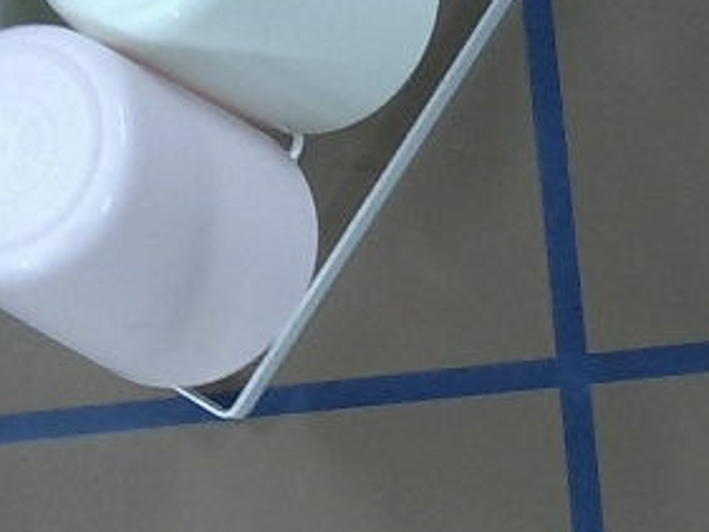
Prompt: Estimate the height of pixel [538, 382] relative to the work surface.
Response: 0.0 cm.

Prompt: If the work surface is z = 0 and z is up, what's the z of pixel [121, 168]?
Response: 15.9 cm.

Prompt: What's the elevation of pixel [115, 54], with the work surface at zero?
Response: 15.4 cm.

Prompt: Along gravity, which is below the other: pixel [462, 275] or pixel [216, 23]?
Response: Pixel [462, 275].

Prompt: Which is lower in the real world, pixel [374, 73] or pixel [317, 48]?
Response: Pixel [374, 73].

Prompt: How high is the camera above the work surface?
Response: 37.6 cm.

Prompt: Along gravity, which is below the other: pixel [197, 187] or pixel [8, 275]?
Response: Pixel [197, 187].

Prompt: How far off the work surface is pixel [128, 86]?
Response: 15.6 cm.

